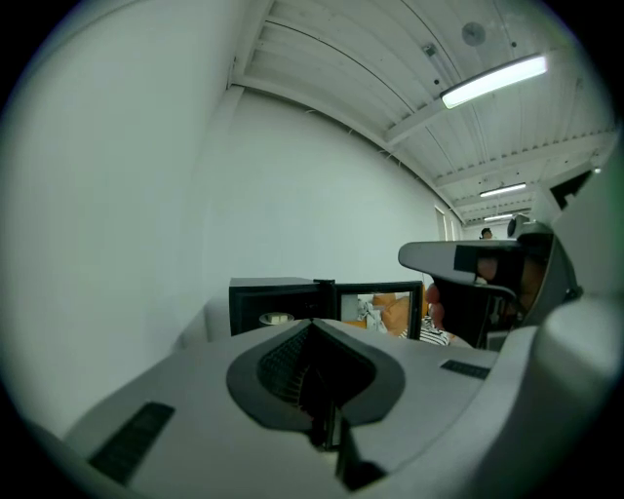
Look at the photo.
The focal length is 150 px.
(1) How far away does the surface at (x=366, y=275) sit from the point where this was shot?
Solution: 1.428 m
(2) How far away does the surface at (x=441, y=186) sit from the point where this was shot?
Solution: 2.426 m
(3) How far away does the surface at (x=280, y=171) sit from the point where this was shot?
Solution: 1.089 m
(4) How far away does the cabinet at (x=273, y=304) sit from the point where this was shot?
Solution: 0.599 m
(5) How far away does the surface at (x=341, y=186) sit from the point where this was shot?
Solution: 1.384 m
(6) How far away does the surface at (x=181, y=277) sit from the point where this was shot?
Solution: 0.694 m
